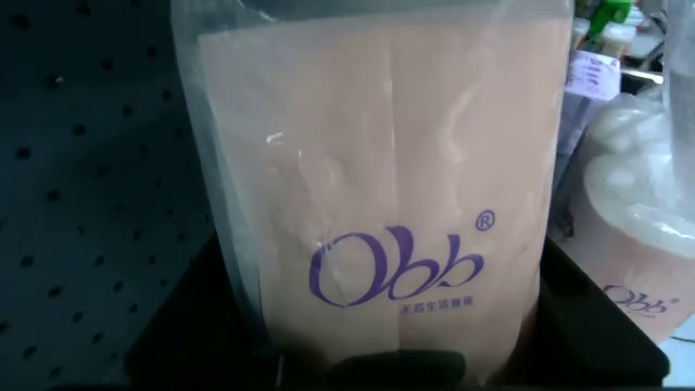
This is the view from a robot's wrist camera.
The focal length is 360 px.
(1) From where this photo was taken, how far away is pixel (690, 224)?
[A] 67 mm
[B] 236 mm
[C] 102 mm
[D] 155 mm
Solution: [D]
